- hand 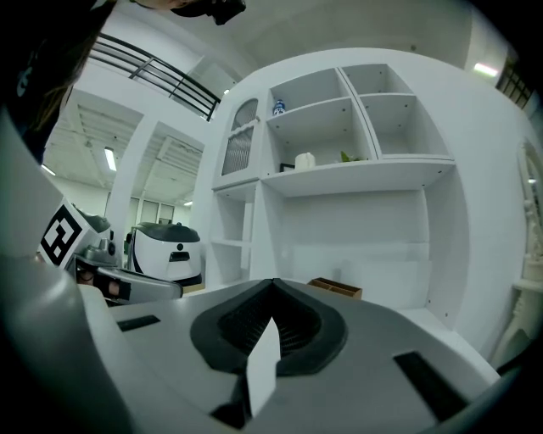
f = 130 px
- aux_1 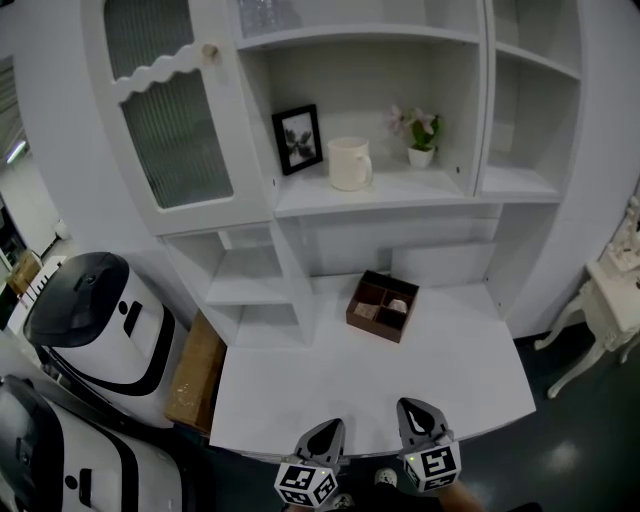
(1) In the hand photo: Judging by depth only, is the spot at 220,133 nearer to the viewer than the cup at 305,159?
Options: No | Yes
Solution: No
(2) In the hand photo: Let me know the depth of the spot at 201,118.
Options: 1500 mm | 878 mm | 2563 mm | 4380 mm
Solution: 1500 mm
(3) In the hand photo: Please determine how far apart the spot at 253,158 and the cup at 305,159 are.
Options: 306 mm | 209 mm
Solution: 209 mm
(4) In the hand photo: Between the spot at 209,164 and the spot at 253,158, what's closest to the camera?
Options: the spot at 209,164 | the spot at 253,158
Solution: the spot at 253,158
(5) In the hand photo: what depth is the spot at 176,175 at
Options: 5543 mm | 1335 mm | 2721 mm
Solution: 2721 mm
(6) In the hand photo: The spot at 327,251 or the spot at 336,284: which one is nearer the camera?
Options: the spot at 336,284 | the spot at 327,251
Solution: the spot at 336,284
